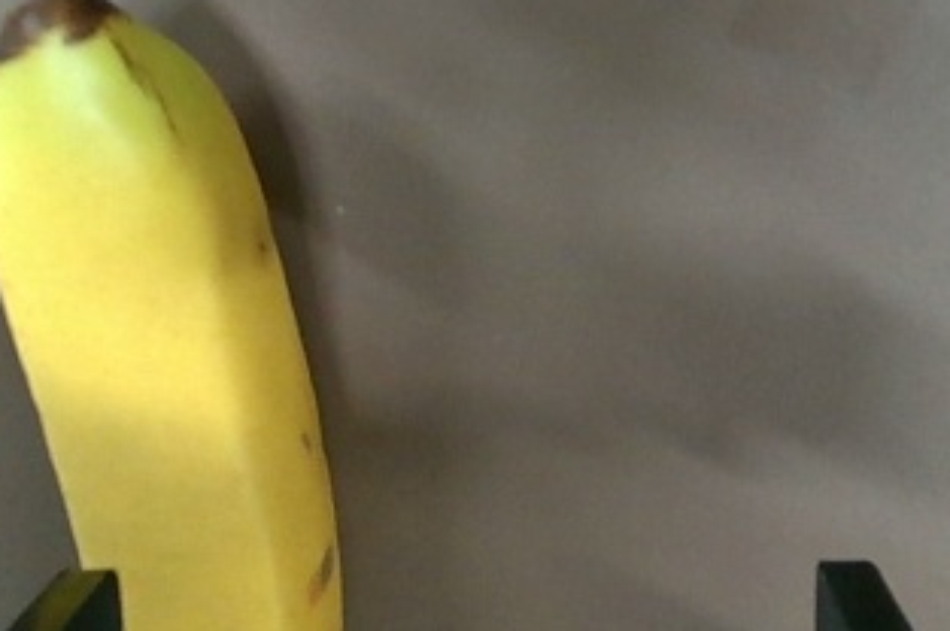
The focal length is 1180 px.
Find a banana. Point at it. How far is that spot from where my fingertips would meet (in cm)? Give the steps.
Where the fingertips would meet: pixel (475, 591), depth ≈ 16.4 cm
Banana: pixel (132, 253), depth ≈ 16.0 cm
Forward = object depth − fingertip depth = 16.0 − 16.4 = -0.4 cm
Right of the fingertips ≈ -4.7 cm
Down from the fingertips ≈ -4.8 cm
Distance = √(forward² + right² + down²) = √((-0.4)² + (-4.7)² + (-4.8)²) = 6.7 cm
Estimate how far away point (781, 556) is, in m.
0.21
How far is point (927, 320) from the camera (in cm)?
18.9
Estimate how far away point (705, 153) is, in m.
0.19
